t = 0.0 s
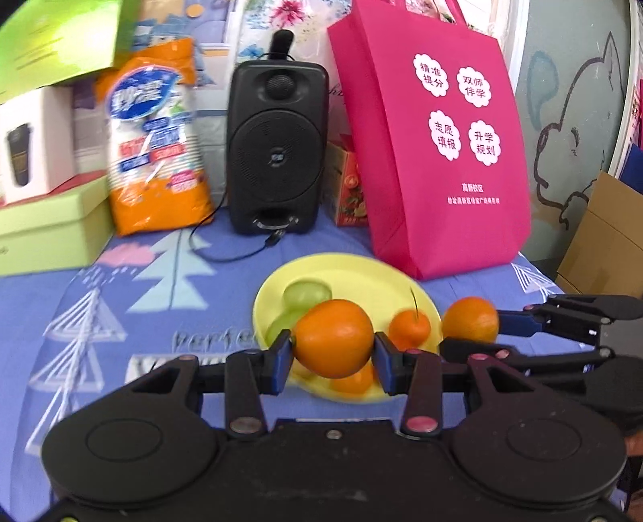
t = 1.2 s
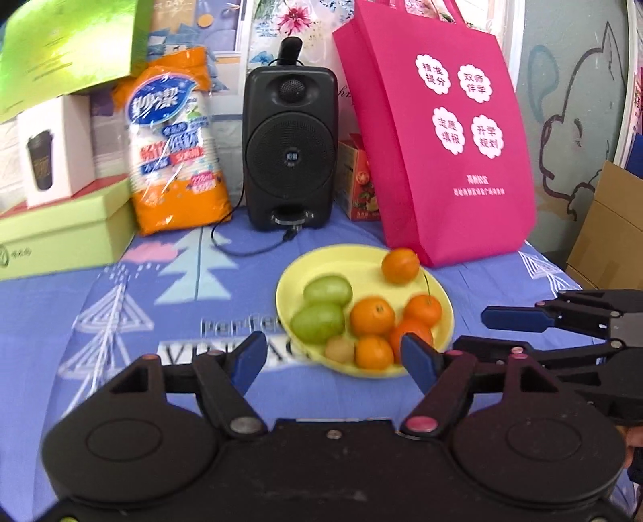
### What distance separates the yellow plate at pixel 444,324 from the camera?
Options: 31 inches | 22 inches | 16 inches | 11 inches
11 inches

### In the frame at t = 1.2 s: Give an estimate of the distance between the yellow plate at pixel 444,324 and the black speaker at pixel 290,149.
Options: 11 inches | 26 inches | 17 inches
11 inches

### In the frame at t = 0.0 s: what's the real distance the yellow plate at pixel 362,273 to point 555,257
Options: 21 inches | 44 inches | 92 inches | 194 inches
44 inches

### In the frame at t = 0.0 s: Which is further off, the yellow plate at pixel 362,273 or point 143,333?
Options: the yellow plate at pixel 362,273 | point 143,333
the yellow plate at pixel 362,273

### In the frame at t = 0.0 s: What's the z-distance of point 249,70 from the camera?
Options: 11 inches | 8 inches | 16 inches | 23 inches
11 inches

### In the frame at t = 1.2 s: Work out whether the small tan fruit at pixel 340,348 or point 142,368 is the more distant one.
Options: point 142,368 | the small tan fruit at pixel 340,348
the small tan fruit at pixel 340,348

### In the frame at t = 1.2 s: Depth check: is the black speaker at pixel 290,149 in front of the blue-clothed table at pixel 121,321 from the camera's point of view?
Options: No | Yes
No

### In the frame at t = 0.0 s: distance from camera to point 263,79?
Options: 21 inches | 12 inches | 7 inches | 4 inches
12 inches

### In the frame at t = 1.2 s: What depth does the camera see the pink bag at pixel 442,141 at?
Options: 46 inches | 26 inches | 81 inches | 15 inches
15 inches

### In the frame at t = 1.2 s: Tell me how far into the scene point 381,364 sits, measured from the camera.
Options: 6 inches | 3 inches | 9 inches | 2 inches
9 inches

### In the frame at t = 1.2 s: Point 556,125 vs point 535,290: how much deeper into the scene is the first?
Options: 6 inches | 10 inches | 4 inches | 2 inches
10 inches

